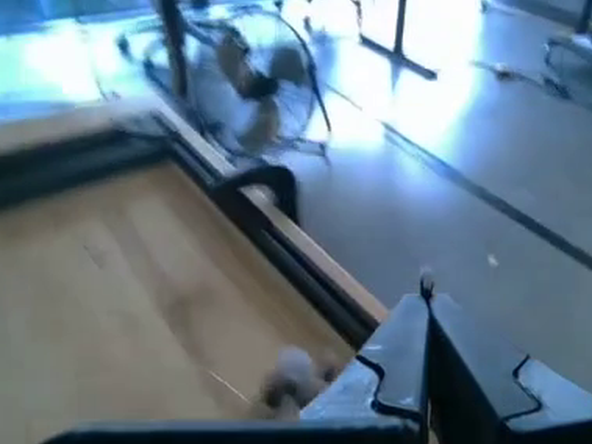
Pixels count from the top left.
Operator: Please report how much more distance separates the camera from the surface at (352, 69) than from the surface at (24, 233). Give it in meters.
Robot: 2.49 m
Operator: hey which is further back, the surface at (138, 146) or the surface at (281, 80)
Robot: The surface at (281, 80)
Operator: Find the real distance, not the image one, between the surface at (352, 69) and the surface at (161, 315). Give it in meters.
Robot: 2.78 m
